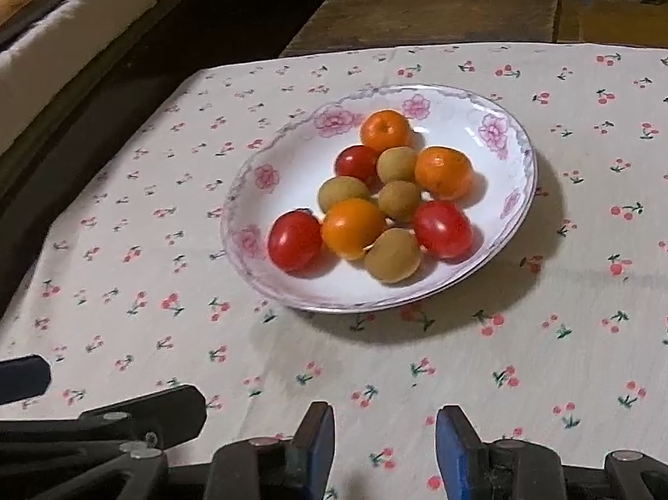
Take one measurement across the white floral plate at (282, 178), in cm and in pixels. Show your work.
True size ≈ 18.2 cm
Edges: (232, 264), (526, 135)
Size in pixels = √((526 − 232)² + (264 − 135)²) = 321 px
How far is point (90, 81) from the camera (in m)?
0.444
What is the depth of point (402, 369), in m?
0.268
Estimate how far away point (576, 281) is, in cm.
27.0
